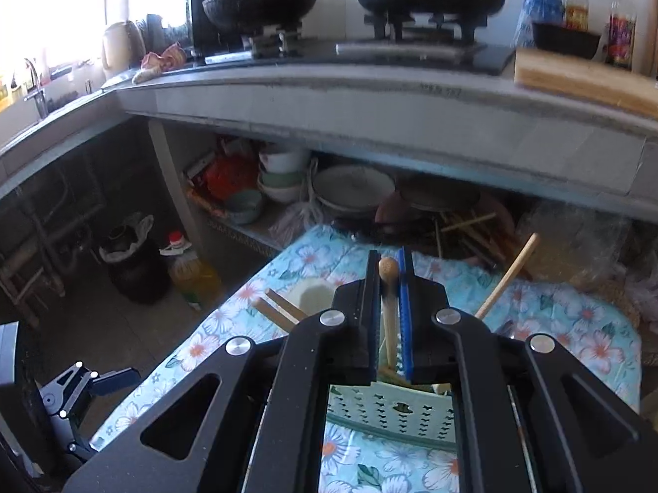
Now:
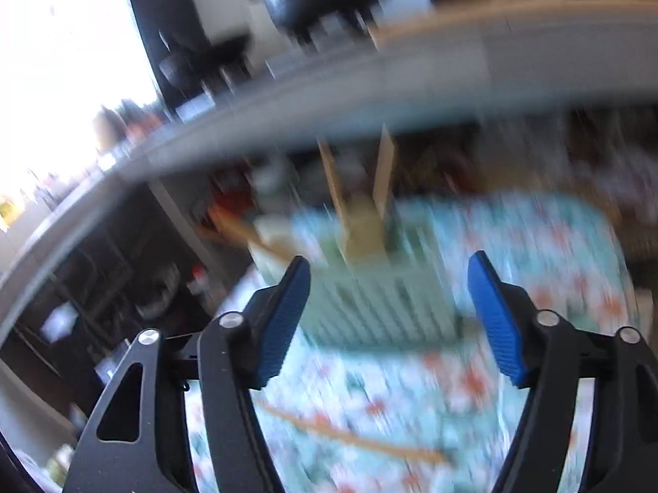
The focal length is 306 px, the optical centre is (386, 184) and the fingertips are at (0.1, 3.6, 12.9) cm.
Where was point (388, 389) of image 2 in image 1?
[407, 487]
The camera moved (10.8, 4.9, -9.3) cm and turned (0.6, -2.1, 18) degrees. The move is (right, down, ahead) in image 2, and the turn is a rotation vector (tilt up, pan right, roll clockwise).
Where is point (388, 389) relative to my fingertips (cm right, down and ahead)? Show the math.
Same point in image 1: (407, 487)
Lens distortion: too large to triangulate
Depth by eye ≈ 26.0 cm
Right of the camera ≈ 0.2 cm
Down from the camera ≈ 20.9 cm
Offset = (right, down, depth) - fingertips = (0.2, 20.9, 26.0) - (0.1, 3.6, 12.9) = (0.1, 17.3, 13.1) cm
If I closed now, would that point be between the fingertips? no
